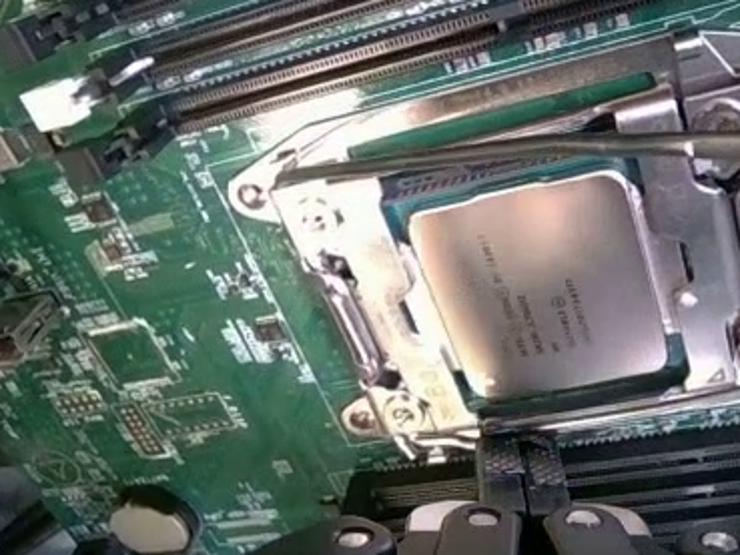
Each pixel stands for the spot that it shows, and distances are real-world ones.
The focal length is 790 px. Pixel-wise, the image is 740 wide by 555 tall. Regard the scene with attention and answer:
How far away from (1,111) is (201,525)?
113 mm

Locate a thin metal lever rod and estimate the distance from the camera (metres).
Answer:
(614, 151), 0.120 metres

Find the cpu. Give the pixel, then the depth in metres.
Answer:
(544,283), 0.135 metres

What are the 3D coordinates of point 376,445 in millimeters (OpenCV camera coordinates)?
(2, 37, 179)

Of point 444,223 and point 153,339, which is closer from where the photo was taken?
point 444,223

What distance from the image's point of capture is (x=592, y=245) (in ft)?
0.42

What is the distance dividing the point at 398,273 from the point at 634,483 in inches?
2.77

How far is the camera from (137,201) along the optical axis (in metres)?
0.15

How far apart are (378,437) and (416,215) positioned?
2.50 inches

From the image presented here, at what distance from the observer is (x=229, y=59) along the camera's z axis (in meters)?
0.13

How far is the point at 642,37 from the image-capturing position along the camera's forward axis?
114 mm

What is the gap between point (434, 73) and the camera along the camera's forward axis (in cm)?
12.5

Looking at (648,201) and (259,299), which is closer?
(648,201)

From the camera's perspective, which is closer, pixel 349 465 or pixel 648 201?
pixel 648 201

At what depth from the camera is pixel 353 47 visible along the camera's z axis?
0.406 feet

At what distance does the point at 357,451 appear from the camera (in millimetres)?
182

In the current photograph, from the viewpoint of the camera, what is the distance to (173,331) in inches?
6.79

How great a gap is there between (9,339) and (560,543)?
11.6cm

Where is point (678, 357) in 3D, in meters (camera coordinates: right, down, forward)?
(0.056, 0.015, 0.141)
